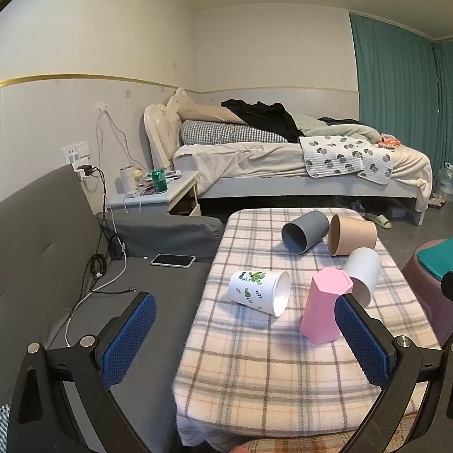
Suppose someone exchanges the positions of the tan cup located at <353, 236> and the nightstand located at <157, 198>; where would the tan cup located at <353, 236> sit relative to the nightstand located at <157, 198> in the photo, left or right?

Left.

Would a person facing the camera need to reach to their right to get the pink hexagonal cup located at <325, 306>?

No.

Starting above the pink hexagonal cup located at <325, 306>, does the gripper need to move right in the image to reach the nightstand located at <157, 198>?

No.

Drawing a vertical line through the phone located at <173, 260>, how many of the plain white cup located at <362, 274> and the phone located at <173, 260> lie strictly to its right in the picture: one or none?

One.

Which is safer from a crop that removes the top part of the photo, the pink hexagonal cup located at <325, 306> or the nightstand located at <157, 198>?

The pink hexagonal cup.

A hand reaching in from which edge of the photo is more likely to knock the tan cup located at <353, 236>, left or right?

Right.

